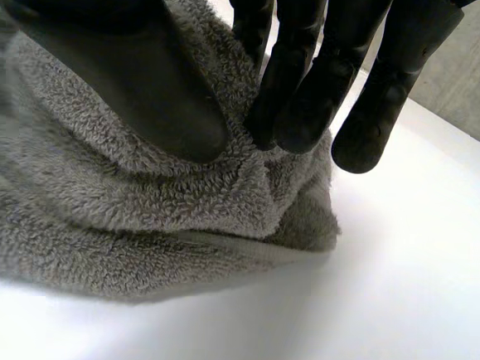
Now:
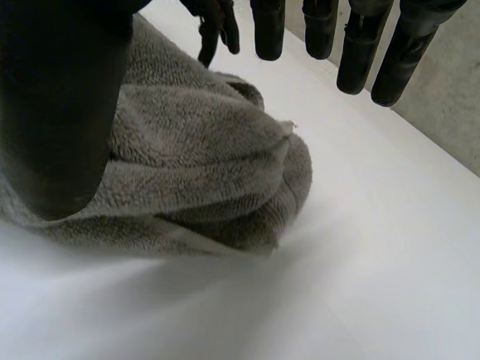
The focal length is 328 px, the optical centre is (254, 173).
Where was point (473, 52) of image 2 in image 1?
out of view
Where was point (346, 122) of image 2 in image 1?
[396, 145]
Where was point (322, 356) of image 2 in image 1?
out of view
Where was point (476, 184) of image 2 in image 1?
out of view
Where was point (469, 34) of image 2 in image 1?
out of view
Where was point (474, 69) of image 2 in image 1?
out of view
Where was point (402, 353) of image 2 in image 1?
out of view
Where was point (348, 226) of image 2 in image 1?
[432, 333]
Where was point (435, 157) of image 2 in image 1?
out of view
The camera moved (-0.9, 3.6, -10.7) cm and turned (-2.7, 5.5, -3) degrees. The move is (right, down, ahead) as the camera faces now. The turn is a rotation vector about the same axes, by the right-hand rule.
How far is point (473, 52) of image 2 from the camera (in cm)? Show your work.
Match in image 1: out of view, so can't triangulate
Depth by eye ≈ 58.4 cm
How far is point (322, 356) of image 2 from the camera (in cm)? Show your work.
Match in image 1: out of view, so can't triangulate
Depth by eye ≈ 19.4 cm
